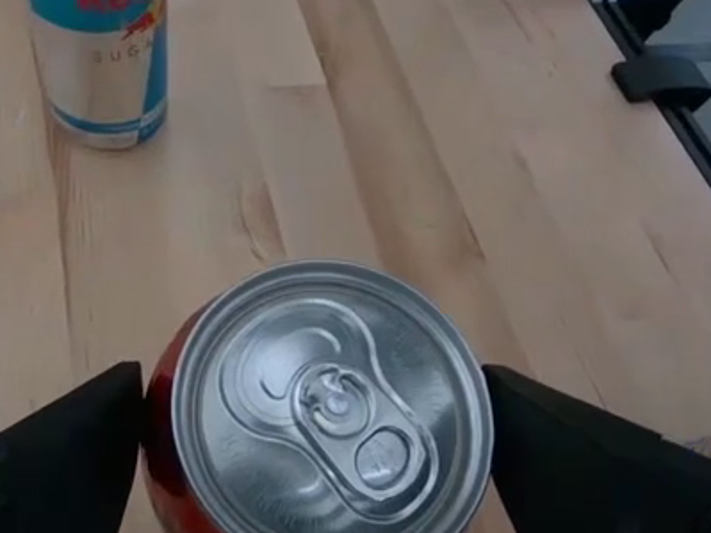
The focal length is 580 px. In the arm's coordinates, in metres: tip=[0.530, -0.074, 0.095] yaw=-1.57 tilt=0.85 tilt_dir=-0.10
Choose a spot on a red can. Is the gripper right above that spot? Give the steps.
Red can: at (312, 444)
Spot straight below the gripper: (326, 397)
Offset right in the image ~ -0.006 m
Offset up in the image ~ -0.013 m
Image right, in the arm's axes = (cos(yaw), sin(yaw)) = (cos(-1.57), sin(-1.57)) = (0.001, -1.000)
Image up, in the arm's axes = (-sin(yaw), cos(yaw)) = (1.000, 0.001)
Move = offset right * image right + offset up * image up = -0.006 * (0.001, -1.000) + (-0.013) * (1.000, 0.001) = (-0.013, 0.006) m
Target = tip + move = (0.530, -0.074) + (-0.013, 0.006) = (0.517, -0.068) m
Distance to move = sqrt((-0.013)**2 + 0.006**2) = 0.014 m
Lined up (within 0.02 m)? 0.014 < 0.02, so yes
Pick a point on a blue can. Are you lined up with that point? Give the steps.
Blue can: at (100, 52)
Spot straight below the gripper: (326, 397)
Offset right in the image ~ -0.069 m
Offset up in the image ~ 0.143 m
Image right, in the arm's axes = (cos(yaw), sin(yaw)) = (cos(-1.57), sin(-1.57)) = (0.001, -1.000)
Image up, in the arm's axes = (-sin(yaw), cos(yaw)) = (1.000, 0.001)
Move = offset right * image right + offset up * image up = -0.069 * (0.001, -1.000) + 0.143 * (1.000, 0.001) = (0.143, 0.069) m
Target = tip + move = (0.530, -0.074) + (0.143, 0.069) = (0.673, -0.005) m
Distance to move = sqrt(0.143**2 + 0.069**2) = 0.159 m
Lined up (within 0.02 m)? 0.159 >= 0.02, so no
